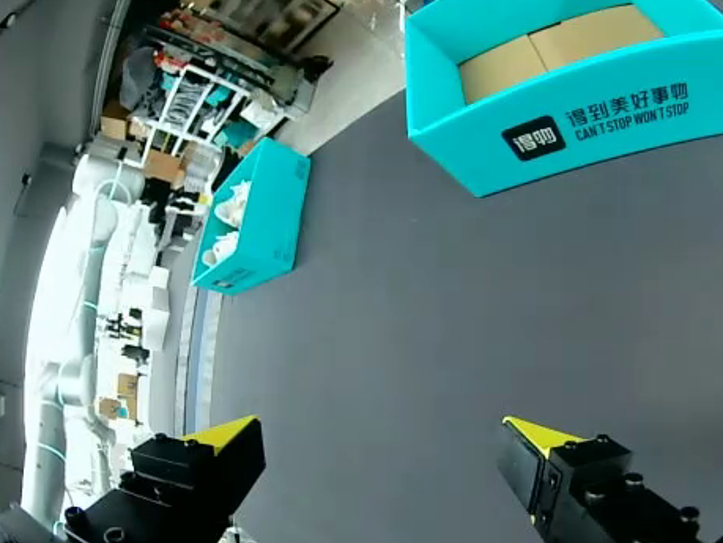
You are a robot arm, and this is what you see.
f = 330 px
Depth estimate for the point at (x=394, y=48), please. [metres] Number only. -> 2.318
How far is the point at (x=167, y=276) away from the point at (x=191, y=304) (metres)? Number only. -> 1.162
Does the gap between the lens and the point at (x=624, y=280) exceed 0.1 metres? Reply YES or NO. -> YES.
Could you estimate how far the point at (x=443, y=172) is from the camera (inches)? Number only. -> 18.1
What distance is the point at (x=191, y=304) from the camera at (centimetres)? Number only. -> 142.0
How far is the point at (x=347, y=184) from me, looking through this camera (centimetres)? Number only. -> 64.1
